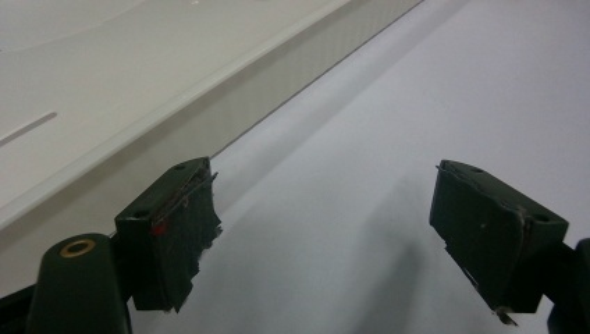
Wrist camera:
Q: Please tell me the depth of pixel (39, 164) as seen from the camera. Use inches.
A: 4.9
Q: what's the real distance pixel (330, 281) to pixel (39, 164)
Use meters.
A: 0.126
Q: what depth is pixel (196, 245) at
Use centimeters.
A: 7.9
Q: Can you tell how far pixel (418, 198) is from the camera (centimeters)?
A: 12.0
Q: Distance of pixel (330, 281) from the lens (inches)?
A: 4.1
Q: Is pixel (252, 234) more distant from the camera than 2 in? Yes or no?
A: yes
